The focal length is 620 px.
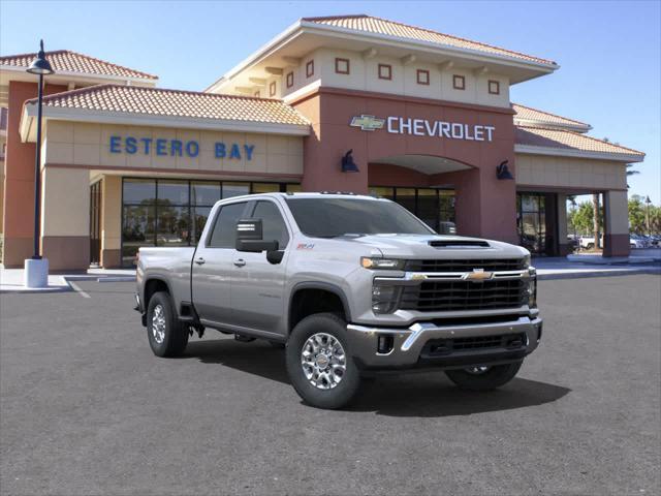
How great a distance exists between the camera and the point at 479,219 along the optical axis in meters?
29.9

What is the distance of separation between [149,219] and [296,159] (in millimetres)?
7577

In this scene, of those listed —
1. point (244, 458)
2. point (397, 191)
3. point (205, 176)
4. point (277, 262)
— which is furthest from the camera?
point (397, 191)

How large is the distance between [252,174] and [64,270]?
27.8ft

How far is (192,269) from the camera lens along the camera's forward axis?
309 inches

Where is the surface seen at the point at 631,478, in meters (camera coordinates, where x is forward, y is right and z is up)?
(4.13, 2.02, -1.55)

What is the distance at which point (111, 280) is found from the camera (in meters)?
21.4

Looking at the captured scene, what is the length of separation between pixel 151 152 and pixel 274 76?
8.68 metres

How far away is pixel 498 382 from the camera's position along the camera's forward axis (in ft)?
21.0

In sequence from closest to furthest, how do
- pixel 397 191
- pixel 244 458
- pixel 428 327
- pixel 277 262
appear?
pixel 244 458
pixel 428 327
pixel 277 262
pixel 397 191

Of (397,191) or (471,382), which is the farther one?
(397,191)

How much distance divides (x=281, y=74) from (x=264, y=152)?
17.7ft

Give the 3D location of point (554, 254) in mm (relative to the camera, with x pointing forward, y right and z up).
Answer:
(40219, 14611, -439)

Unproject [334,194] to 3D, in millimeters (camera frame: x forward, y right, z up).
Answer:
(7359, 43, 636)

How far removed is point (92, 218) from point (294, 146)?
1163 centimetres

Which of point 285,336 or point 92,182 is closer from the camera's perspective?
point 285,336

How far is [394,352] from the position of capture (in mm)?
5266

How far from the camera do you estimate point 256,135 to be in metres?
26.5

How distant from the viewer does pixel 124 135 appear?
24.4 meters

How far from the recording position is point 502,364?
233 inches

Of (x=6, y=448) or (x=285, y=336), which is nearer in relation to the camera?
(x=6, y=448)

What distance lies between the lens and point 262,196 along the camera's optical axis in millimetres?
7191

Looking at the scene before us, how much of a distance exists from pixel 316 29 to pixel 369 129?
490cm
